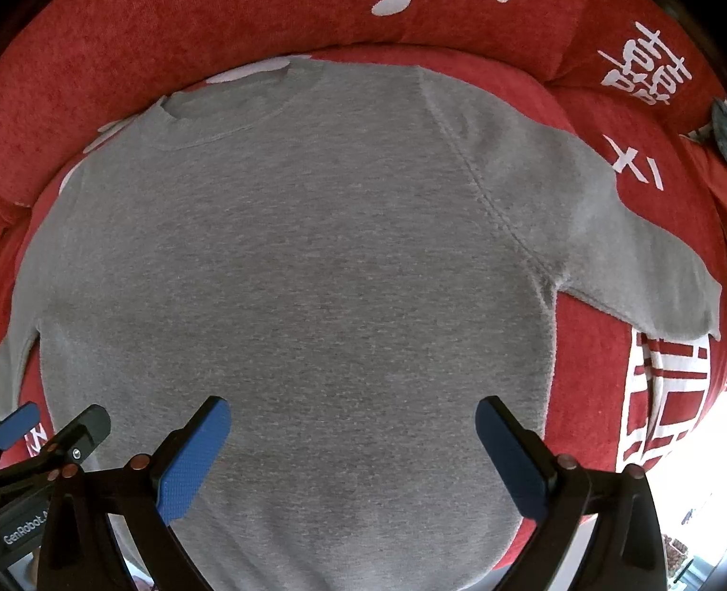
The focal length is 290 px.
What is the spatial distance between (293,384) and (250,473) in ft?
0.198

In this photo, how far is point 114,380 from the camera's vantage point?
13.6 cm

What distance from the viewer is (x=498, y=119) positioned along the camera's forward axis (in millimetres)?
195

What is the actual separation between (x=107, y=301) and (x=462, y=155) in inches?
10.66

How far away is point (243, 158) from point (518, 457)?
0.218m

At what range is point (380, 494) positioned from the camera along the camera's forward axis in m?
0.134

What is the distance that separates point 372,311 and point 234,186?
11.9 centimetres

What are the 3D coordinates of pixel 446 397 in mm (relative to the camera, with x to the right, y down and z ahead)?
(45, 54, 147)

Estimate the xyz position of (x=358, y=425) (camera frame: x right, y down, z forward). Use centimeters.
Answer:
(-0.2, 6.8, 14.2)

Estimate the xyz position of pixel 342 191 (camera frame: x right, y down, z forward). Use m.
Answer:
(-0.012, -0.063, 0.168)

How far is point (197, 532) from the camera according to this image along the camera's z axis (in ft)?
0.394

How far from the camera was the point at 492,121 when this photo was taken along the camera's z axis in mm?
194

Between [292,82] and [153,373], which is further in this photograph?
[292,82]

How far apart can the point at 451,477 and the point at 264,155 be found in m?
0.231

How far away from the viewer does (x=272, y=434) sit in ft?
0.453

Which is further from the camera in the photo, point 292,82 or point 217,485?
point 292,82

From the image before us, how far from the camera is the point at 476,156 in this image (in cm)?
18.2

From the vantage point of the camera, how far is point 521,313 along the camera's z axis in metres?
0.155

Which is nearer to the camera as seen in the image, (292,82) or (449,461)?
(449,461)

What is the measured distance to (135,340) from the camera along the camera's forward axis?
0.470 ft

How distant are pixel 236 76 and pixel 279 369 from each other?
0.870 ft
